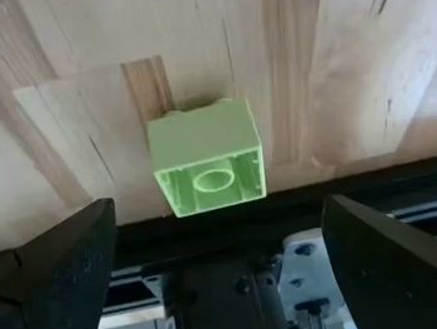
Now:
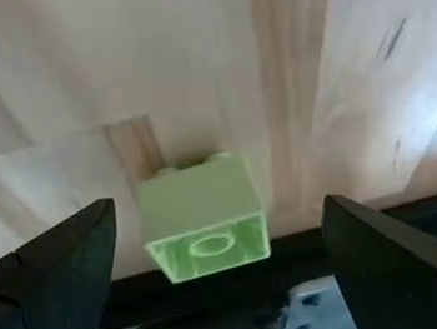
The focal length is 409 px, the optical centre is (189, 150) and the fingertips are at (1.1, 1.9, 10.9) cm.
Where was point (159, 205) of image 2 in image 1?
[167, 142]
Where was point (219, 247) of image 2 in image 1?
[220, 183]
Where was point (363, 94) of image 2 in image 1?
[357, 48]
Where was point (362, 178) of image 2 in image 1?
[355, 136]
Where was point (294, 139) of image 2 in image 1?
[292, 90]
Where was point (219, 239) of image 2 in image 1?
[220, 174]
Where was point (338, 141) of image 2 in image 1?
[333, 96]
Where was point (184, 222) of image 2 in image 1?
[188, 154]
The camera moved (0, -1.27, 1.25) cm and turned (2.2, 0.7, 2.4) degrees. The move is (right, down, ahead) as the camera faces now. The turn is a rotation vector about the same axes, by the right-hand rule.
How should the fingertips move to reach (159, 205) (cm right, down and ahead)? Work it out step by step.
Same point in image 1: (167, 142)
Lens distortion: small
Without the rotation = (167, 142) rotated by (-2.2, -0.7, -2.4) degrees = (162, 159)
Shift in y = 159 - 205 = -46 px
Pixels from centre = 159 - 150 = 9 px
Depth = (focal length * move down - pixels from centre * move ahead) / shift = (409 * (-1.27) - 9 * 1.25) / (-46) = (-519.43 - 11.25) / (-46) = -530.68 / (-46) = 11.5 cm
Right of the camera = (x - centre x) * depth / focal length = (159 - 189) * 11.5 / 409 = -0.8 cm
Down from the camera = (y - centre y) * depth / focal length = (205 - 150) * 11.5 / 409 = 1.5 cm
From the fingertips = (right, down, depth) - fingertips = (-0.8, 1.5, 11.5) - (1.1, 1.9, 10.9) = (-1.9, -0.4, 0.6) cm
Between the fingers? maybe
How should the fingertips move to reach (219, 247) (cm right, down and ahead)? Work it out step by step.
Same point in image 1: (220, 183)
Lens distortion: small
Without the rotation = (220, 183) rotated by (-2.2, -0.7, -2.4) degrees = (217, 198)
Shift in y = 198 - 247 = -49 px
Pixels from centre = 198 - 150 = 48 px
Depth = (focal length * move down - pixels from centre * move ahead) / shift = (409 * (-1.27) - 48 * 1.25) / (-49) = (-519.43 - 60) / (-49) = -579.43 / (-49) = 11.8 cm
Right of the camera = (x - centre x) * depth / focal length = (219 - 189) * 11.8 / 409 = 0.9 cm
Down from the camera = (y - centre y) * depth / focal length = (247 - 150) * 11.8 / 409 = 2.8 cm
From the fingertips = (right, down, depth) - fingertips = (0.9, 2.8, 11.8) - (1.1, 1.9, 10.9) = (-0.2, 0.9, 0.9) cm
Between the fingers? maybe
